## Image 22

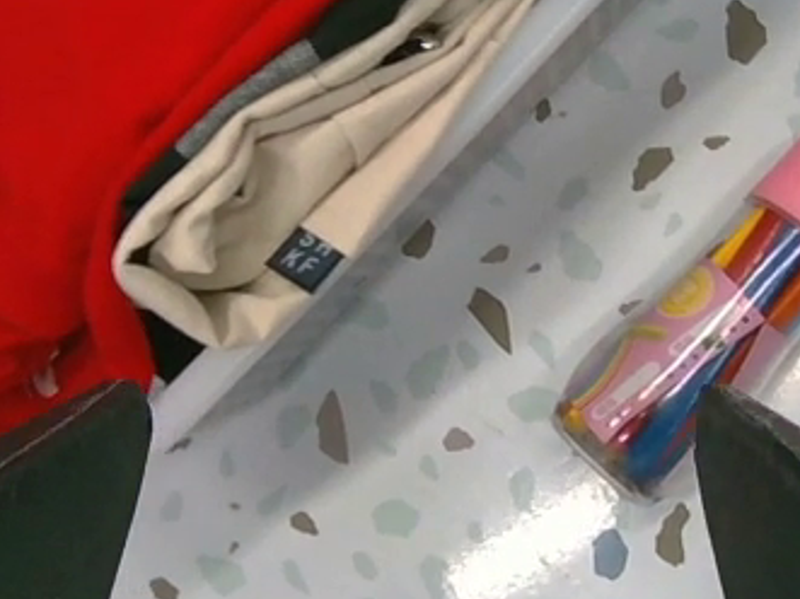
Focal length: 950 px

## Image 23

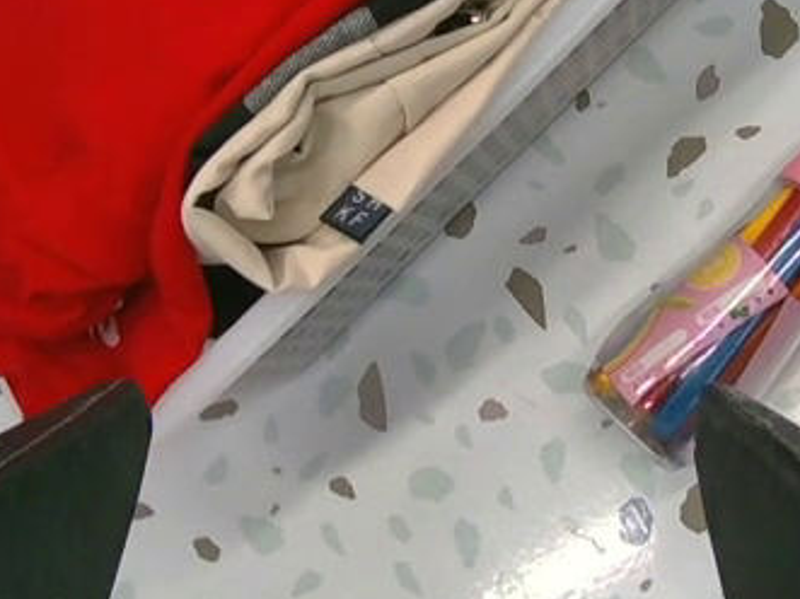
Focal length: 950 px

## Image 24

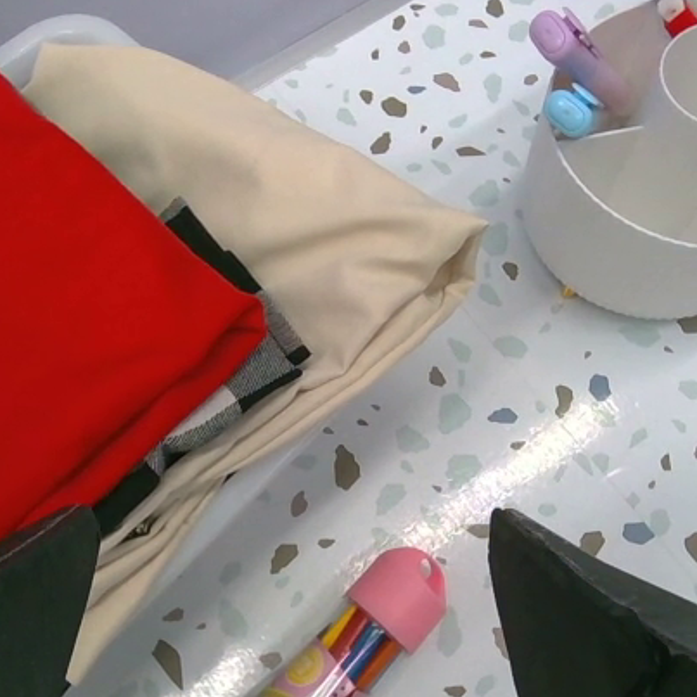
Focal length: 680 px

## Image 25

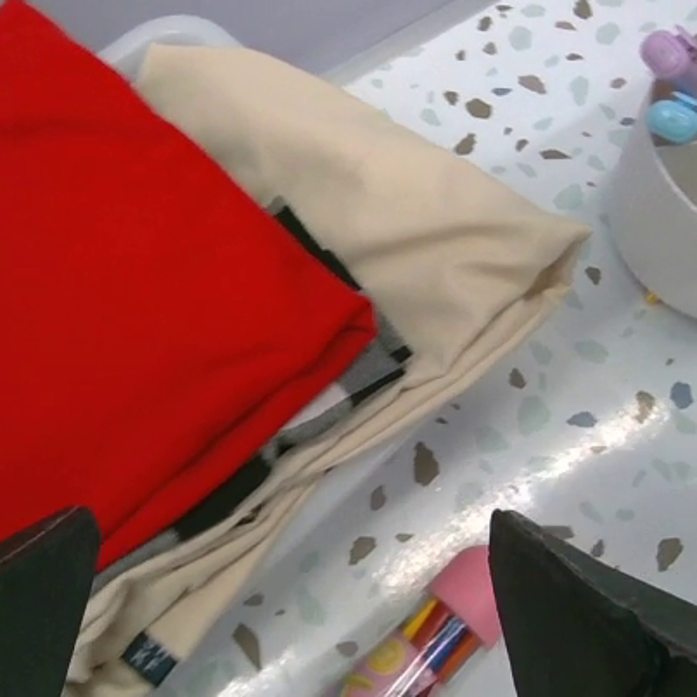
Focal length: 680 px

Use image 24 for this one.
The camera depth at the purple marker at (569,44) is 0.287 m.
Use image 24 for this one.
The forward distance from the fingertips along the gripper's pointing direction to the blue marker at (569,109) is 0.217 m.
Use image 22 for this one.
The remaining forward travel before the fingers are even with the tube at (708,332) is 0.084 m.
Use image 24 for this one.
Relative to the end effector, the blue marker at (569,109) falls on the right.
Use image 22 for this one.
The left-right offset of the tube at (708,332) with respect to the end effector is 0.079 m right.
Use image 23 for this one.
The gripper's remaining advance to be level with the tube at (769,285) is 0.102 m.
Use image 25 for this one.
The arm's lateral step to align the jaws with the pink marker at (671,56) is 0.159 m right.
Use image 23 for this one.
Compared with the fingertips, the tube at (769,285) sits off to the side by 0.101 m right.
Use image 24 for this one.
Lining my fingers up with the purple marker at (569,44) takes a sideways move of 0.114 m right.
